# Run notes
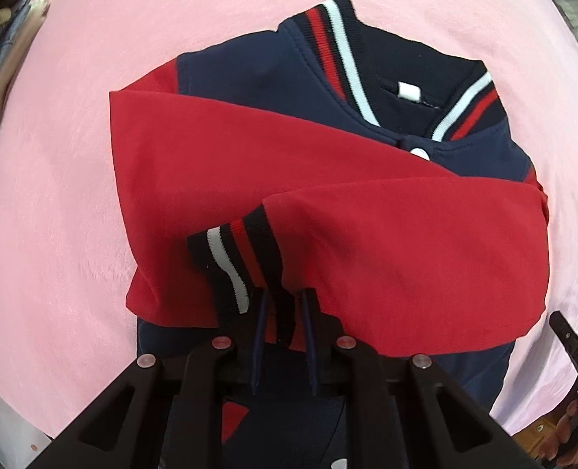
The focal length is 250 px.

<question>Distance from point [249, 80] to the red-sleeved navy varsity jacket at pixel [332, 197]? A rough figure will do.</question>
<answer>Approximately 111 millimeters.</answer>
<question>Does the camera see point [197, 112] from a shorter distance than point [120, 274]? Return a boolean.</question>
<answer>True</answer>
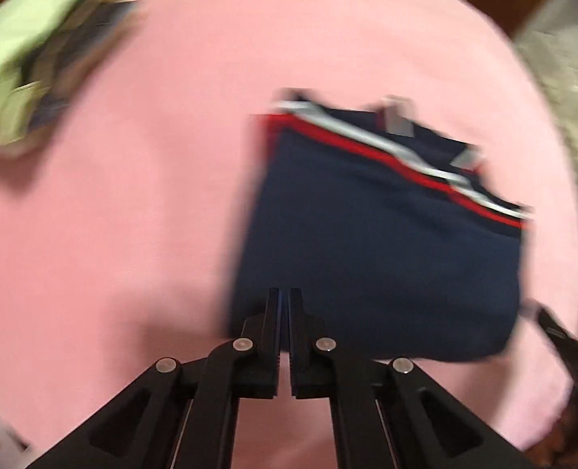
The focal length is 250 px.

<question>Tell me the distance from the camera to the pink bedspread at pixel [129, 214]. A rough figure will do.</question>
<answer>I'd say 209 millimeters.</answer>
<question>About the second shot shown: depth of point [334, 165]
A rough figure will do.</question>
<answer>Estimated at 206 millimeters.</answer>
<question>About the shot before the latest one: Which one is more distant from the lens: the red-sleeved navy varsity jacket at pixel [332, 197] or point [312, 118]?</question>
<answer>Point [312, 118] is the more distant one.</answer>
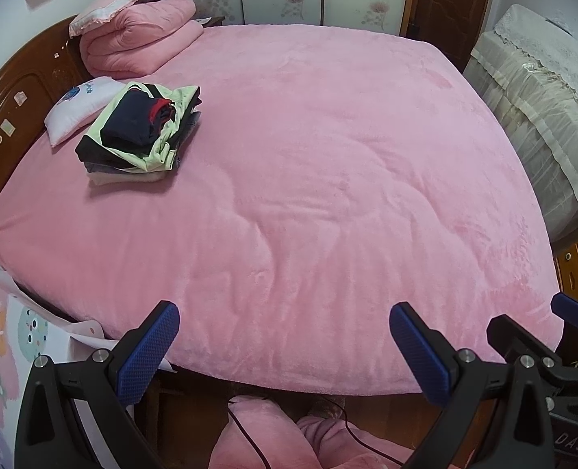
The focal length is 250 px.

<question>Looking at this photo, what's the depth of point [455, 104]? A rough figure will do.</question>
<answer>Depth: 775 millimeters.</answer>
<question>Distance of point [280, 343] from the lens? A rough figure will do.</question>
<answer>Approximately 413 millimeters.</answer>
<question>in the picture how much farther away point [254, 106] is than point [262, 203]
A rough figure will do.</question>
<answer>I'd say 177 millimeters.</answer>
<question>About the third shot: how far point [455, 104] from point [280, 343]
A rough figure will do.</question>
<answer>roughly 1100 millimeters</answer>
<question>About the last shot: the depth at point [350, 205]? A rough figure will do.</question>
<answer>The depth is 542 millimeters.</answer>
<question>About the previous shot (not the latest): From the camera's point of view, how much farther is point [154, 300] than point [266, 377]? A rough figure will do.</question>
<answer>Point [154, 300] is farther by 128 millimeters.</answer>
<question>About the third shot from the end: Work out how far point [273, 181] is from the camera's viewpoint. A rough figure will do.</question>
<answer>140 millimeters or so.</answer>
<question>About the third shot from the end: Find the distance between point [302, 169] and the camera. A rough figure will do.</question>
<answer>Approximately 141 millimeters.</answer>
